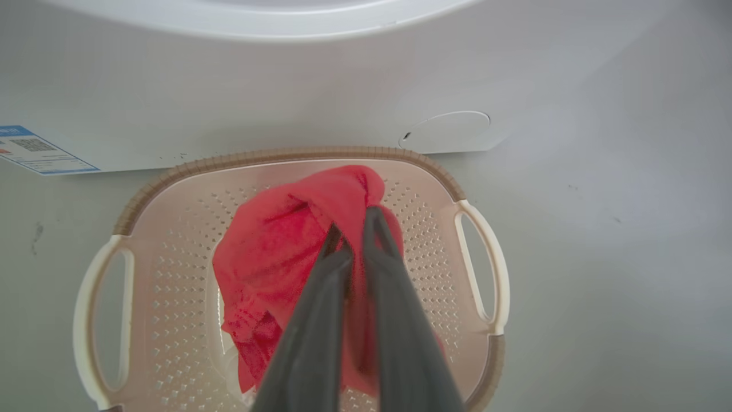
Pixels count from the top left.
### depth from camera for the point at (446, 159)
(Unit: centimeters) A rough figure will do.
46

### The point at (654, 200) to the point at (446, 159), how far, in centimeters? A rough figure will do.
42

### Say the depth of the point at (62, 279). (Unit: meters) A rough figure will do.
0.32

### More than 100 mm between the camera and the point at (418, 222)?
Yes

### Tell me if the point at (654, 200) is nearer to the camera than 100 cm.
Yes

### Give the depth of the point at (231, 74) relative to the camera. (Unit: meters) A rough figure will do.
0.22

